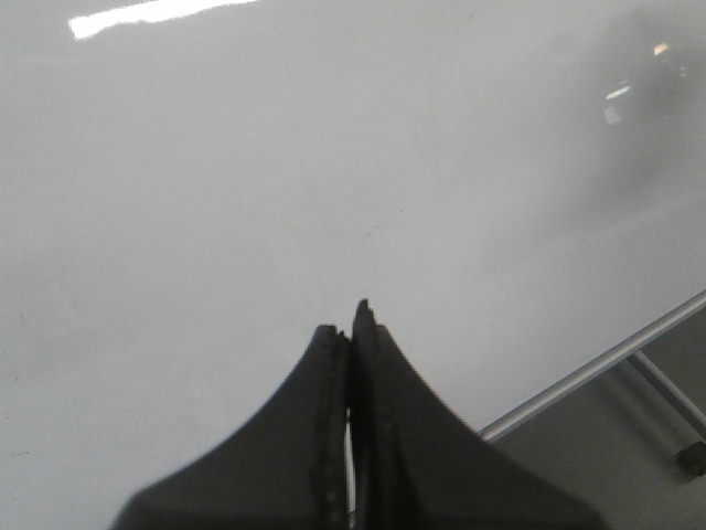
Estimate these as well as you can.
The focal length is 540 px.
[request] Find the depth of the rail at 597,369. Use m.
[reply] 0.48 metres
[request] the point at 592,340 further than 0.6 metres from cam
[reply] No
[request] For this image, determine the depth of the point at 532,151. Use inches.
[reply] 15 inches
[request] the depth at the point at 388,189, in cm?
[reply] 34 centimetres
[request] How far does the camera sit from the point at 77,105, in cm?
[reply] 25 centimetres
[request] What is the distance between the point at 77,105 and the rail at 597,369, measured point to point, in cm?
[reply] 45 centimetres
